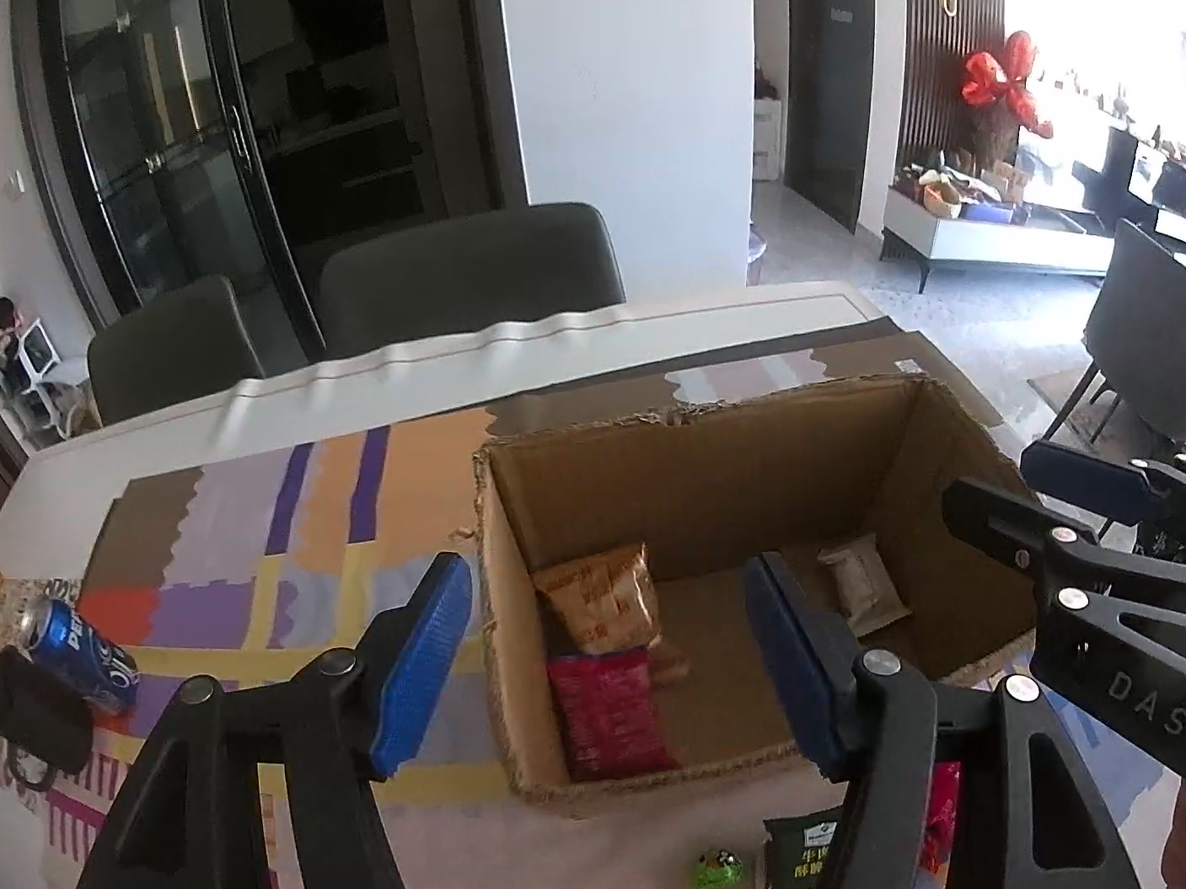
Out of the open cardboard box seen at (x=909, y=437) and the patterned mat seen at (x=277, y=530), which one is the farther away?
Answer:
The patterned mat
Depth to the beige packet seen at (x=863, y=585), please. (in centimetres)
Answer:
27.1 centimetres
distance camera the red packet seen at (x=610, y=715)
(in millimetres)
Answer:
238 millimetres
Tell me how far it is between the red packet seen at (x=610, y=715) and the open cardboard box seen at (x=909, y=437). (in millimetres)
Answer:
221 millimetres
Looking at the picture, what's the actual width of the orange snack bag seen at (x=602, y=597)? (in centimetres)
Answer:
5.4 centimetres
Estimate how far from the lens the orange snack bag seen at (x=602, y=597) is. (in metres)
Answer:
0.261 metres
